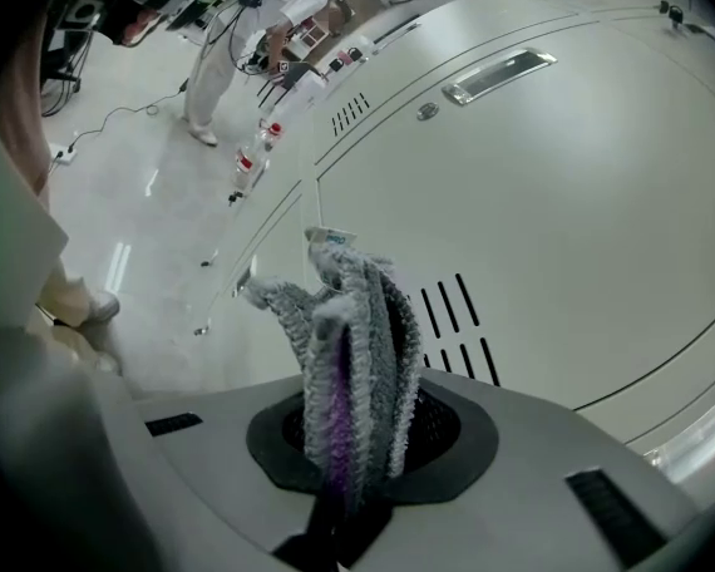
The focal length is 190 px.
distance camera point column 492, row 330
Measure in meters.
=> 0.078 m.
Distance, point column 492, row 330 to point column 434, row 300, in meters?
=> It comes to 0.034 m.
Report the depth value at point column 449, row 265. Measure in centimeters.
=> It's roughly 9.6 cm from the lens.
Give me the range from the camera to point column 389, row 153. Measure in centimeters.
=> Around 13.9 cm.
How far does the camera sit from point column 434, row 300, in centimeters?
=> Approximately 10.0 cm.
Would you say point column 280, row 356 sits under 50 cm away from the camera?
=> yes
